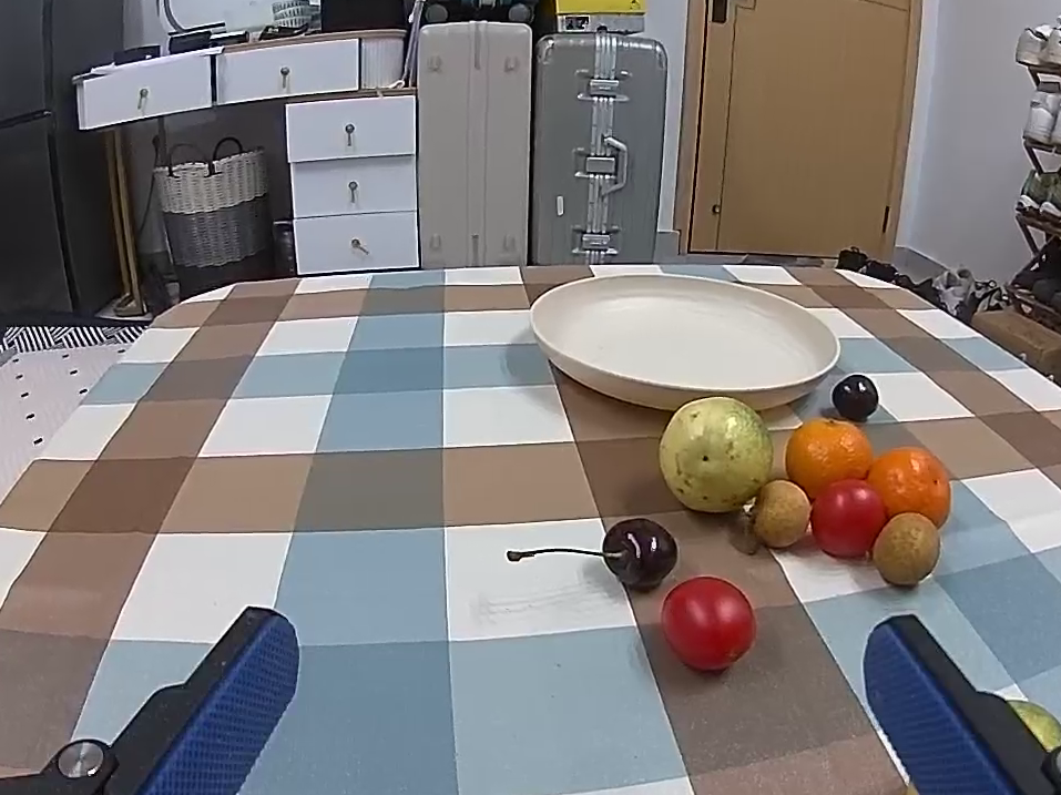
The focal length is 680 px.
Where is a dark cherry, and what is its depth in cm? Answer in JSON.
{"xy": [639, 554], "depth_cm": 24.4}
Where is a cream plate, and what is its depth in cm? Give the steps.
Location: (669, 339)
Edge pixels: (538, 342), (838, 342)
Size in pixels = 838 - 538 = 300 px
Real size: about 19.5 cm
Distance = focal length * real size / size in pixels = 680 * 19.5 / 300 = 44.2 cm
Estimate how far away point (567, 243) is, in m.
1.84
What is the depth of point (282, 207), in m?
1.79
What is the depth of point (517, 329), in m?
0.48
